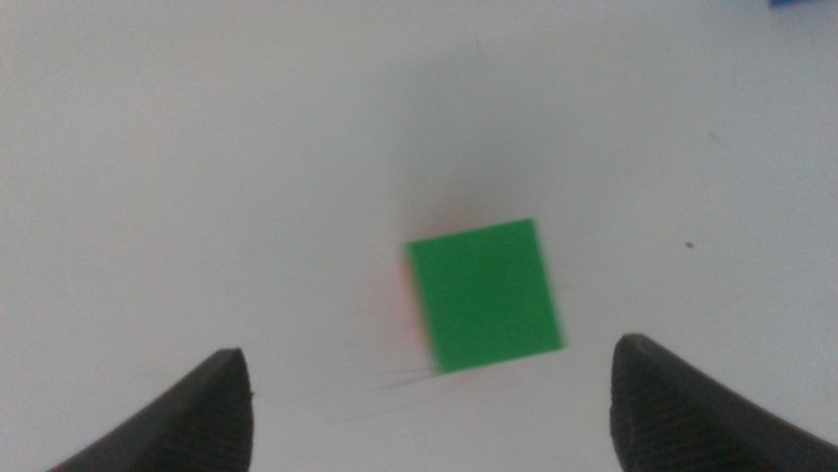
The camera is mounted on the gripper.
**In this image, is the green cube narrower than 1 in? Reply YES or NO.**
NO

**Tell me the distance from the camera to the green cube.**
roughly 7.9 in

